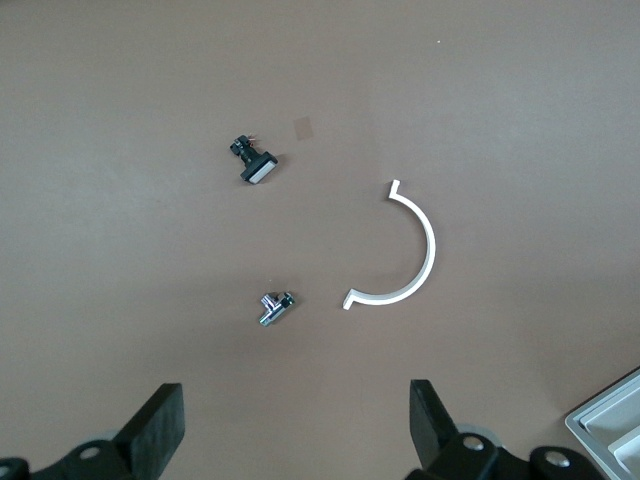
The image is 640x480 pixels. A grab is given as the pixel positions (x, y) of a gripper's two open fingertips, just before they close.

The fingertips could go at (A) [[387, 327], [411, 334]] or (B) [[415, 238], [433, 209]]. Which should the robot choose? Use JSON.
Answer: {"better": "B", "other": "misses"}

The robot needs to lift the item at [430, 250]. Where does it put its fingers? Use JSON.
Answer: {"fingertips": [[415, 263], [436, 271]]}

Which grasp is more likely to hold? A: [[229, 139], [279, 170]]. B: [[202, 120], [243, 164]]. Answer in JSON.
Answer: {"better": "A", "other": "finger_hits_object"}

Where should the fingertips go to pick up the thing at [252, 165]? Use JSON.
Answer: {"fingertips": [[224, 143], [275, 179]]}

